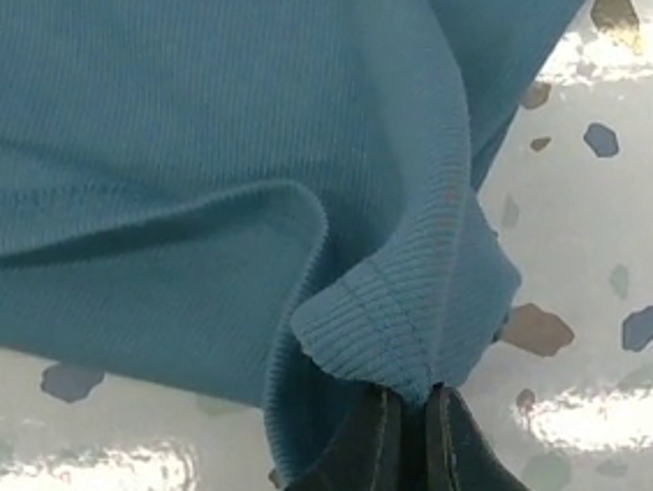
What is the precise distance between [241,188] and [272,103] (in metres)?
0.02

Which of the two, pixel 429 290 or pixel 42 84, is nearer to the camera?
pixel 429 290

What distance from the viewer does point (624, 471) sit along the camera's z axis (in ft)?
0.75

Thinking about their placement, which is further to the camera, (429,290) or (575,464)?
(575,464)

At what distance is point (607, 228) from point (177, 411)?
0.398 ft

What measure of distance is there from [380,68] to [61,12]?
0.261ft

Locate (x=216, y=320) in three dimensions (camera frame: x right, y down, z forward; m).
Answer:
(-0.027, 0.019, 0.227)

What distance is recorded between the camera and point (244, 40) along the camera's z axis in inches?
8.97

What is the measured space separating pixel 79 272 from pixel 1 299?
0.02m

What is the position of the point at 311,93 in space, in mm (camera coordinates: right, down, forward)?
(-3, -37, 226)

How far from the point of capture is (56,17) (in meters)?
0.23

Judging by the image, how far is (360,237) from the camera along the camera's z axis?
0.735 feet

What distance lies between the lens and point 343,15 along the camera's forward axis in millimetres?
224

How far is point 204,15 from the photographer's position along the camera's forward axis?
22.9cm

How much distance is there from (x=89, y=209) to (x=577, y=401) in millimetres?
130

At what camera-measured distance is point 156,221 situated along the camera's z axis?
0.720ft

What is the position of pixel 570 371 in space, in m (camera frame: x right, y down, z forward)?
(0.064, 0.033, 0.231)

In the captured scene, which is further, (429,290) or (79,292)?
(79,292)

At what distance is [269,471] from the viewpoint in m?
0.24

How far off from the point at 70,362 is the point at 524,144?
0.419 feet

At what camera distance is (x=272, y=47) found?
227 mm
